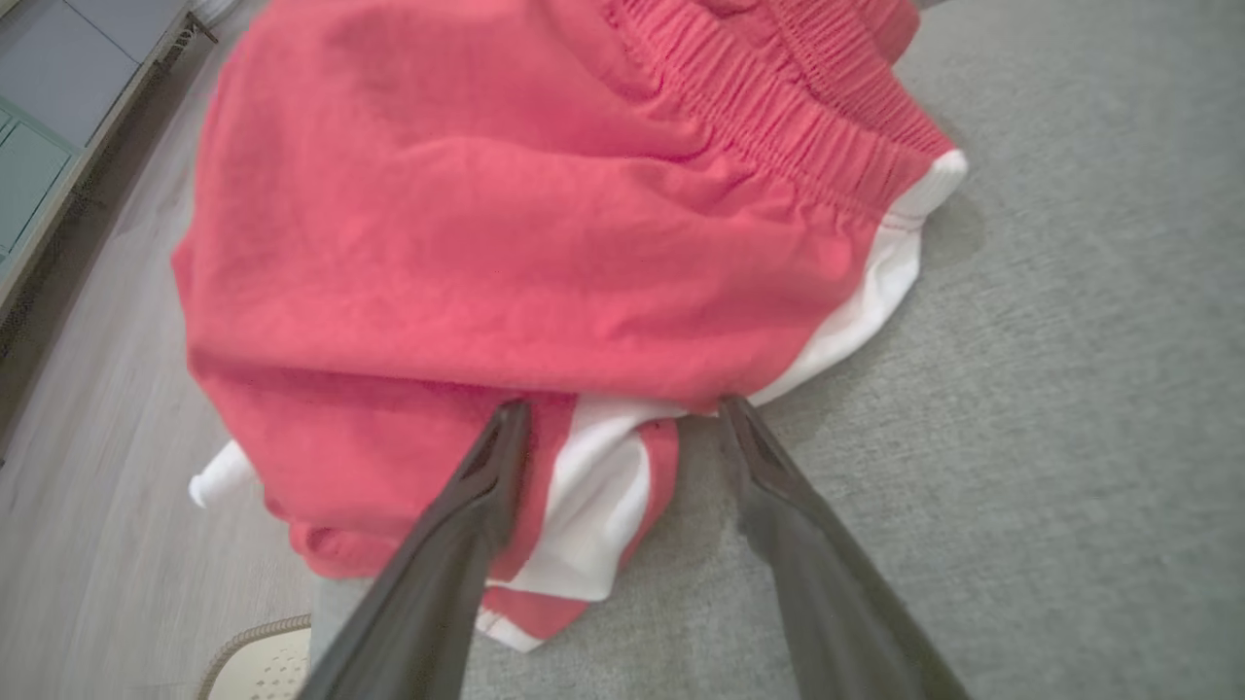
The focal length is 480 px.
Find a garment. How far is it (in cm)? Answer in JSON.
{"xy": [507, 214], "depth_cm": 9.6}
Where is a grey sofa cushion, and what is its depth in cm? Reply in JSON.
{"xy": [1050, 407], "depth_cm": 9.4}
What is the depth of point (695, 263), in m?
0.099
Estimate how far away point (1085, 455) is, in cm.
8.8
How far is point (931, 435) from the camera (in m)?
0.101
